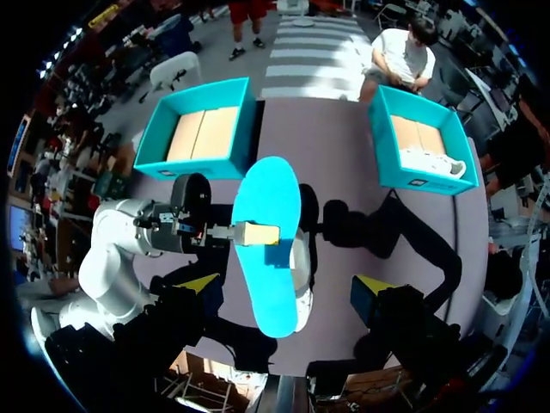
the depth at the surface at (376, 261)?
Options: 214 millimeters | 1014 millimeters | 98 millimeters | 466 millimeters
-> 466 millimeters
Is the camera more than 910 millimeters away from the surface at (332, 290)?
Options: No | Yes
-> No
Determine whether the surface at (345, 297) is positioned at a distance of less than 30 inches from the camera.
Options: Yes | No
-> Yes
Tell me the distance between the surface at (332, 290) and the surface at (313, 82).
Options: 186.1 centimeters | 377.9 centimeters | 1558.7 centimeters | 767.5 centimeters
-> 186.1 centimeters
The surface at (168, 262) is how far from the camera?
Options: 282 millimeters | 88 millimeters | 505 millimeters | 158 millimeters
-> 505 millimeters
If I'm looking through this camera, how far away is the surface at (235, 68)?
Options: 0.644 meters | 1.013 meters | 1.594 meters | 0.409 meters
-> 1.594 meters
